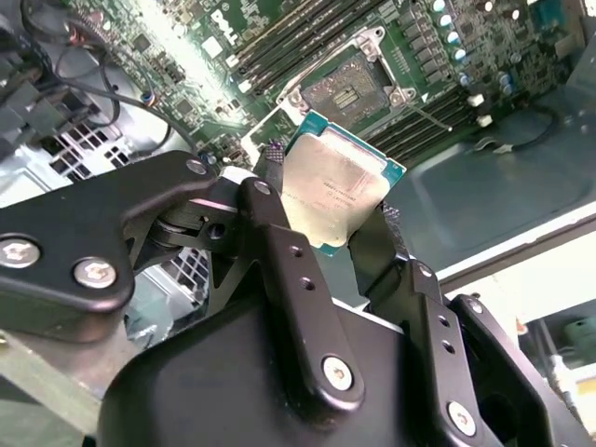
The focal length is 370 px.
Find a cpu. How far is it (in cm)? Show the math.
Pixel: (336, 186)
Edges: (284, 158), (369, 213)
Span in pixels = sqrt((369 - 284)**2 + (213 - 158)**2) = 101 px
Actual span ~ 4.1 cm
Depth = focal length * actual span / span in pixels = 370 * 4.1 / 101 = 15.0 cm
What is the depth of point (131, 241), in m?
0.087
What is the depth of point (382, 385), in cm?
7.4
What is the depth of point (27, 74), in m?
0.246
